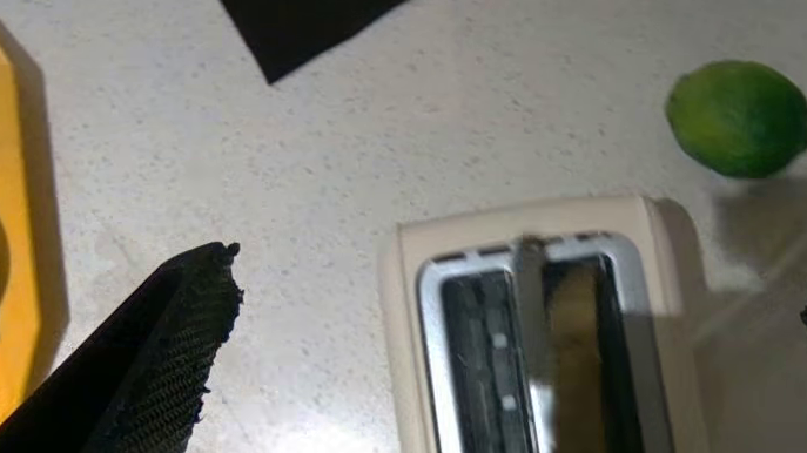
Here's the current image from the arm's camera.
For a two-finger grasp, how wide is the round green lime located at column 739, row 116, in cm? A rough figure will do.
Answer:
8 centimeters
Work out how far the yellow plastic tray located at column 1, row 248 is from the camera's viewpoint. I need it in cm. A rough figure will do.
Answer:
48 centimeters
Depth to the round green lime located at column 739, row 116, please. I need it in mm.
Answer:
415 millimeters
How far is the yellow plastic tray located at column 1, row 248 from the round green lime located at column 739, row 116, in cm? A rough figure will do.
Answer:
45 centimeters
